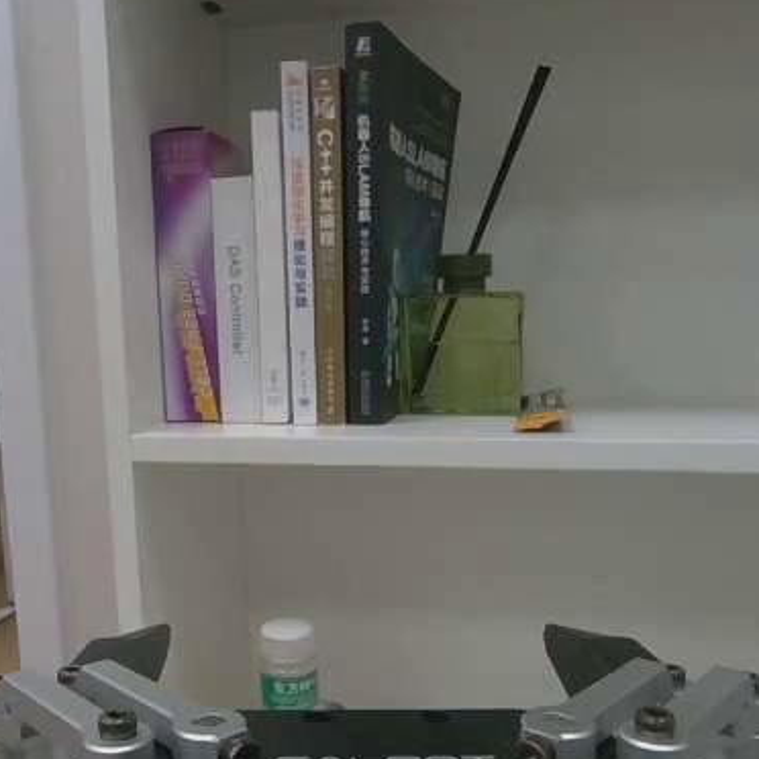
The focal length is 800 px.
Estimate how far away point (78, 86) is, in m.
0.755
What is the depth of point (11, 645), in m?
2.871
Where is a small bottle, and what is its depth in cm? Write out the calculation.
Pixel: (288, 653)
Edges: (259, 666), (314, 662)
Apparent size = sqrt((314 - 259)**2 + (666 - 662)**2) = 55 px
Real size ~ 3.9 cm
Depth = focal length * real size / apparent size = 800 * 3.9 / 55 = 56.7 cm
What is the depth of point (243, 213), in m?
0.548
